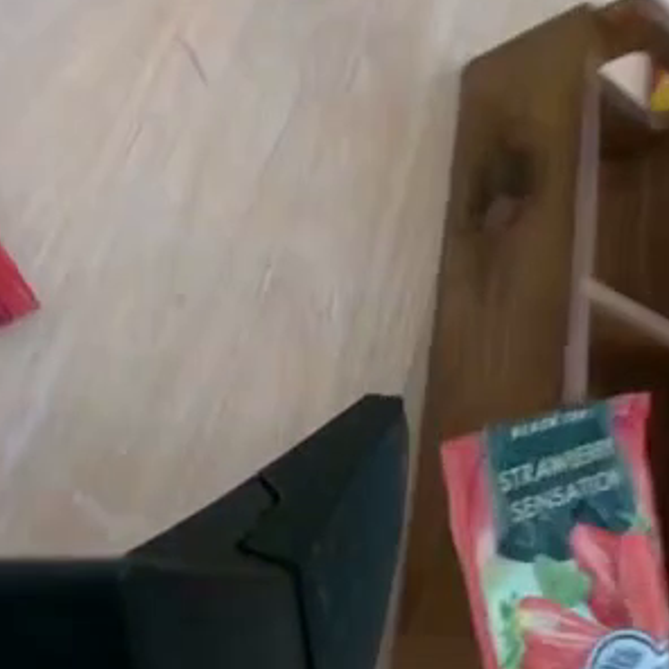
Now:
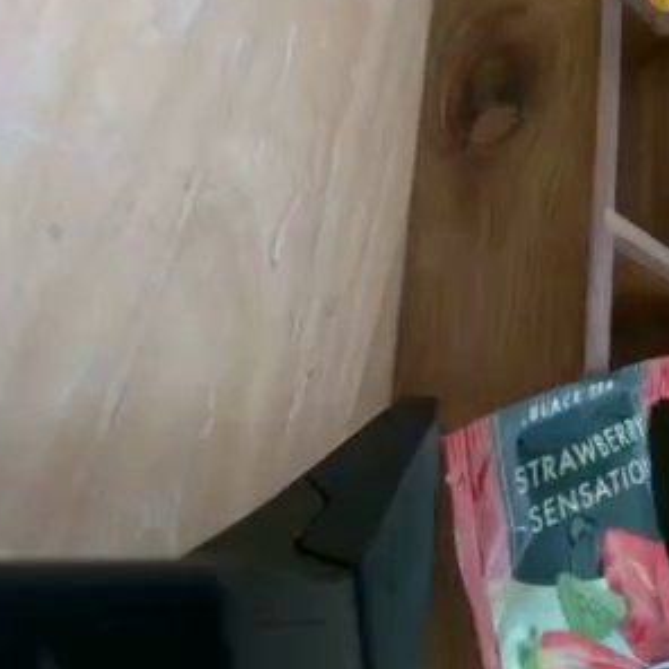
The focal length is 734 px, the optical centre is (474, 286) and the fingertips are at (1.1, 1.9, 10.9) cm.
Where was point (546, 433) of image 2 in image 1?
[526, 448]
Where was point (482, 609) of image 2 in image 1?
[473, 574]
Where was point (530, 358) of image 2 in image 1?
[524, 392]
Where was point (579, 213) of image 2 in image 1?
[562, 280]
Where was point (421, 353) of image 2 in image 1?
[443, 388]
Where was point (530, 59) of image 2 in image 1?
[529, 160]
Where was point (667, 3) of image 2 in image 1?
[665, 102]
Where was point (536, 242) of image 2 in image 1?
[531, 303]
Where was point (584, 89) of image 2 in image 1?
[567, 184]
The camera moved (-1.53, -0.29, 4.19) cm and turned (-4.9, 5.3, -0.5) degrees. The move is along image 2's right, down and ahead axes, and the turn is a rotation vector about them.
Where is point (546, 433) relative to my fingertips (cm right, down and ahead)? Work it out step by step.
Match in image 1: (526, 448)
Lens distortion: small
Without the rotation = (526, 448) rotated by (4.9, -5.3, 0.5) degrees = (457, 383)
Parallax in x = 457 - 546 = -89 px
Pixels from centre = 457 - 474 = -17 px
Depth = (focal length * move right - pixels from centre * move ahead) / parallax = (734 * (-1.53) - (-17) * 4.19) / (-89) = (-1123.02 - (-71.23)) / (-89) = -1051.79 / (-89) = 11.8 cm
Right of the camera = (x - centre x) * depth / focal length = (546 - 474) * 11.8 / 734 = 1.2 cm
Down from the camera = (y - centre y) * depth / focal length = (433 - 286) * 11.8 / 734 = 2.4 cm
From the fingertips = (right, down, depth) - fingertips = (1.2, 2.4, 11.8) - (1.1, 1.9, 10.9) = (0.1, 0.5, 0.9) cm
If I closed now, would that point be between the fingertips? maybe
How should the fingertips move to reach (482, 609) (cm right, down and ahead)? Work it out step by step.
Match in image 1: (473, 574)
Lens distortion: small
Without the rotation = (473, 574) rotated by (4.9, -5.3, 0.5) degrees = (404, 505)
Parallax in y = 505 - 609 = -104 px
Pixels from centre = 505 - 286 = 219 px
Depth = (focal length * move down - pixels from centre * move ahead) / parallax = (734 * (-0.29) - 219 * 4.19) / (-104) = (-212.86 - 917.61) / (-104) = -1130.47 / (-104) = 10.9 cm
Right of the camera = (x - centre x) * depth / focal length = (482 - 474) * 10.9 / 734 = 0.1 cm
Down from the camera = (y - centre y) * depth / focal length = (609 - 286) * 10.9 / 734 = 4.8 cm
From the fingertips = (right, down, depth) - fingertips = (0.1, 4.8, 10.9) - (1.1, 1.9, 10.9) = (-1.0, 2.9, 0.0) cm
If I closed now, would that point be between the fingertips? no
